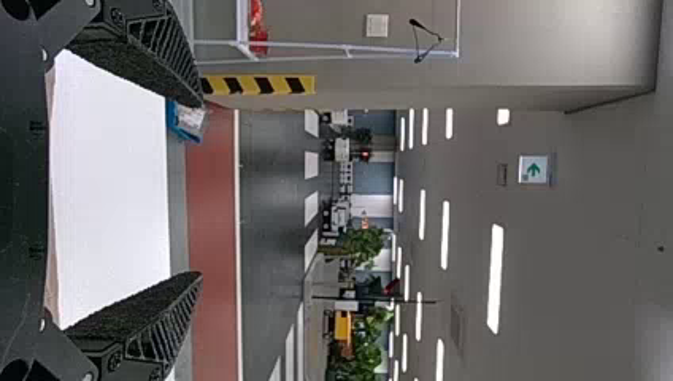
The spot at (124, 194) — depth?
40.5cm
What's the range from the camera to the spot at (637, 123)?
202.8cm
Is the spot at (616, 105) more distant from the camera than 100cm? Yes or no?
yes
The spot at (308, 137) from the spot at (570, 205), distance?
529.2cm
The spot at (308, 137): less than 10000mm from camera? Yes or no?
yes
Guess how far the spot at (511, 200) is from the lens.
368.5cm
